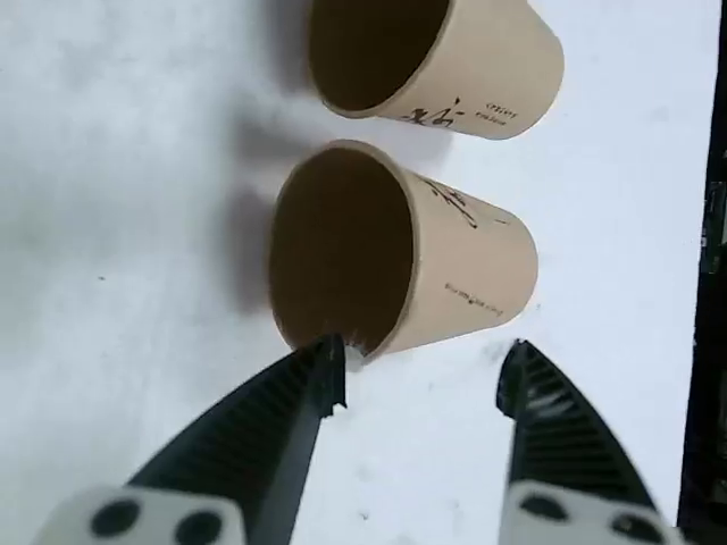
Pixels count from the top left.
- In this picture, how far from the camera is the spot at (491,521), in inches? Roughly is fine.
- 11 in
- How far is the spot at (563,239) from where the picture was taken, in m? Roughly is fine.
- 0.31 m
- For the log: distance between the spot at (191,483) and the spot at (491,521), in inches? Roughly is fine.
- 9 in
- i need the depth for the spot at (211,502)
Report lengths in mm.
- 76 mm
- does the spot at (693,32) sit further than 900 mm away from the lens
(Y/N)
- N
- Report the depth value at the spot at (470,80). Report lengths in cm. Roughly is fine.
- 16 cm
